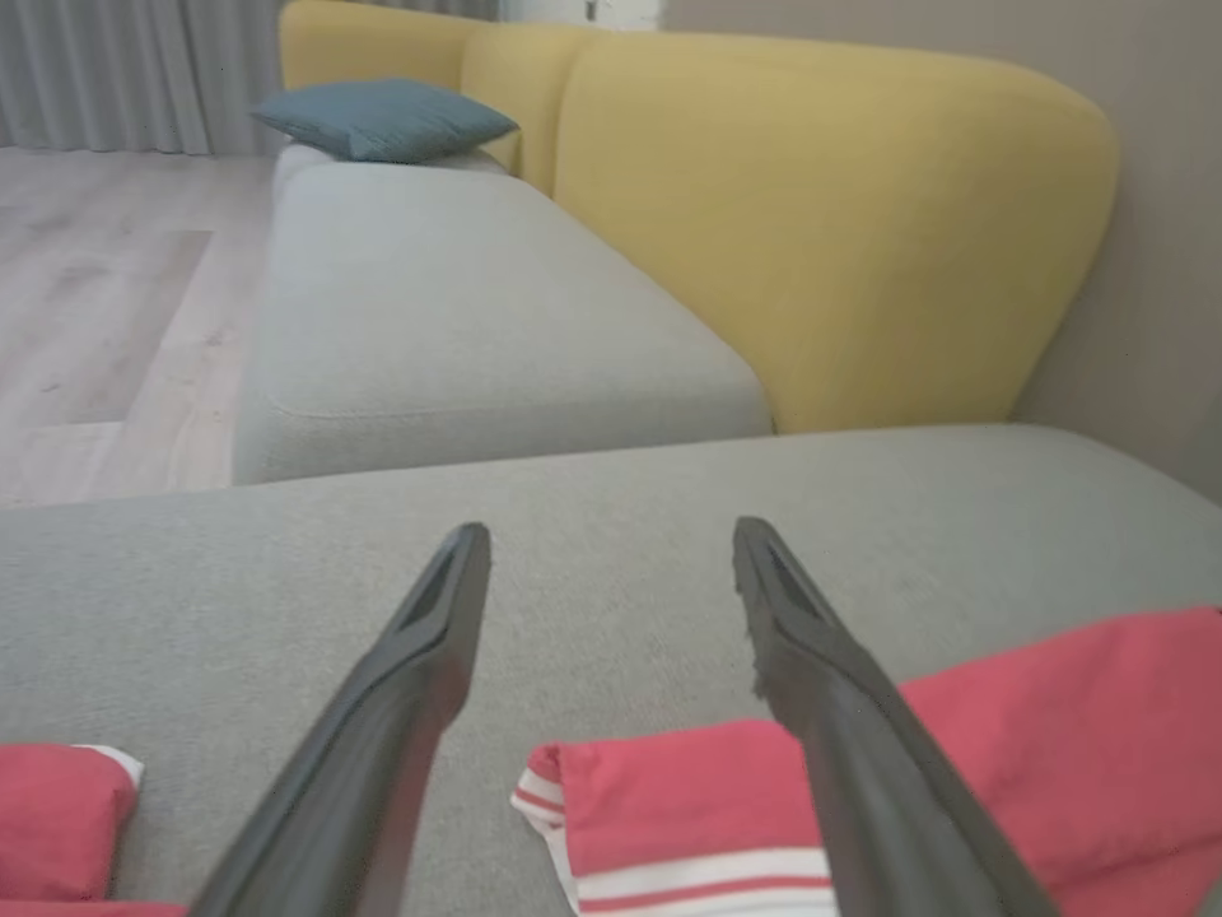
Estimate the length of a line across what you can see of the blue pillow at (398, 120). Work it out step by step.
True span ≈ 66.2 cm
Edge pixels: (252, 114), (518, 126)
Span in pixels = √((518 − 252)² + (126 − 114)²) = 266 px
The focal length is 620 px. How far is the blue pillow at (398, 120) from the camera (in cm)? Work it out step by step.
Distance from the camera = focal length × true span ÷ span in pixels = 620 × 66.2 ÷ 266 = 154.3 cm
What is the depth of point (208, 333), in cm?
137.7
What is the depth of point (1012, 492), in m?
0.494
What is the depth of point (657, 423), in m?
0.656
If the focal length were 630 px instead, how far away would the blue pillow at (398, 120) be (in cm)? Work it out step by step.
Distance from the camera = focal length × true span ÷ span in pixels = 630 × 66.2 ÷ 266 = 156.8 cm
